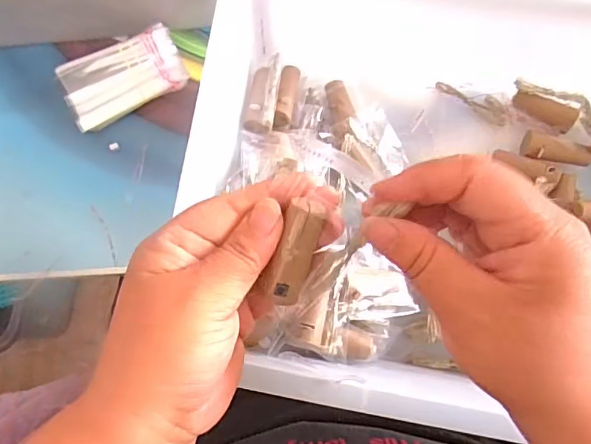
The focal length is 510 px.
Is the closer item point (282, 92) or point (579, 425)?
point (579, 425)

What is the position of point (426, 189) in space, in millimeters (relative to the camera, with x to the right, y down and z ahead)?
(52, -13, 210)

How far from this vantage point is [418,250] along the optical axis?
0.210 metres

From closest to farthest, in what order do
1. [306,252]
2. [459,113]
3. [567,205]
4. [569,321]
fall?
[569,321] → [306,252] → [567,205] → [459,113]

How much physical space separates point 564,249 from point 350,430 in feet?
0.508

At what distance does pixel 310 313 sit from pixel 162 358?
0.134m

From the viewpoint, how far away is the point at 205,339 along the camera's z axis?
8.02 inches

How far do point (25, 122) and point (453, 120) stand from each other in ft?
1.226

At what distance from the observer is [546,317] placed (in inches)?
7.47

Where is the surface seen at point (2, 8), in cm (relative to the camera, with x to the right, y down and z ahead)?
(-25.9, -18.9, 42.5)

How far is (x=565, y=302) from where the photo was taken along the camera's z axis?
0.620ft

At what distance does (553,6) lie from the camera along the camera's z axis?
1.486 feet

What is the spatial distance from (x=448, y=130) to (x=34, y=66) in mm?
373

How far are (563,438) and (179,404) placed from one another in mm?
151

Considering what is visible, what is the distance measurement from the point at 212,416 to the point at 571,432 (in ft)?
0.477

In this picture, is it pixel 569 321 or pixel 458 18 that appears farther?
pixel 458 18

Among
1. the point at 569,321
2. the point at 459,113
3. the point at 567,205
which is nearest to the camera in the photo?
the point at 569,321

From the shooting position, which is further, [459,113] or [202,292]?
[459,113]

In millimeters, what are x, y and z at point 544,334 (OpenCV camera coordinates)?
(89, 40, 191)

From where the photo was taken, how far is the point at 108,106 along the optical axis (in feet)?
1.396

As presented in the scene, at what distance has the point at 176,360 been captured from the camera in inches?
7.85

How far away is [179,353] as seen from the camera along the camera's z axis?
200mm

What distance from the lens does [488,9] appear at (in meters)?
0.470
